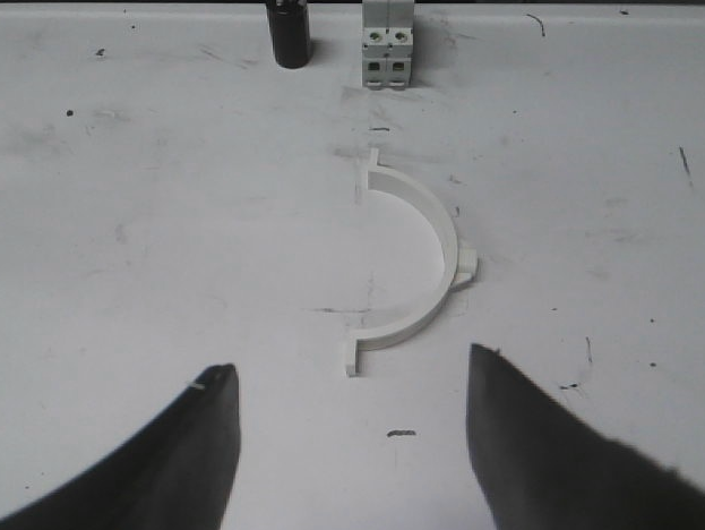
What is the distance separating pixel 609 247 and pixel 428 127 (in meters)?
0.15

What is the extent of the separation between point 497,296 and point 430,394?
0.07 meters

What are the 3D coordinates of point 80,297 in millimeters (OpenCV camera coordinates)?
(-169, 20, 348)

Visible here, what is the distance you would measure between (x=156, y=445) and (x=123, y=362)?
270 mm

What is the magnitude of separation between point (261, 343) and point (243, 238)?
74 mm

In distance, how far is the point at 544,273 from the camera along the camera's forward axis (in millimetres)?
350

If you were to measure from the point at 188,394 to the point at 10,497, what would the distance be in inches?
10.56

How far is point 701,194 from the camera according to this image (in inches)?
14.74

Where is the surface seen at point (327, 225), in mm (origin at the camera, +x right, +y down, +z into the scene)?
(-17, -26, 369)

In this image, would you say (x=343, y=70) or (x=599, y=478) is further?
(x=343, y=70)

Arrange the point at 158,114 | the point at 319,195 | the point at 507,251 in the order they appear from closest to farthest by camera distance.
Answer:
the point at 507,251
the point at 319,195
the point at 158,114

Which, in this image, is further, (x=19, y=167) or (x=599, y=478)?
(x=19, y=167)

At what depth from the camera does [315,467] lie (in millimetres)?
301

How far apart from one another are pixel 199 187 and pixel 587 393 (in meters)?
0.28

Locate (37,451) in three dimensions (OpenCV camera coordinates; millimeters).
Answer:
(-171, 101, 307)

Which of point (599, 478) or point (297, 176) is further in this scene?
point (297, 176)

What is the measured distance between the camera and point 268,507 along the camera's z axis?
11.50 inches

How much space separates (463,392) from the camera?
0.32 metres

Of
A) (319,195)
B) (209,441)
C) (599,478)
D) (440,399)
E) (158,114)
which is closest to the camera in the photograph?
(599,478)

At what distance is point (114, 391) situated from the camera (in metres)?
0.32

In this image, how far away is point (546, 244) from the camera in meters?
0.36

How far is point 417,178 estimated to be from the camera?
38.6cm

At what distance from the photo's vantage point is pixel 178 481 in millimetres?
80
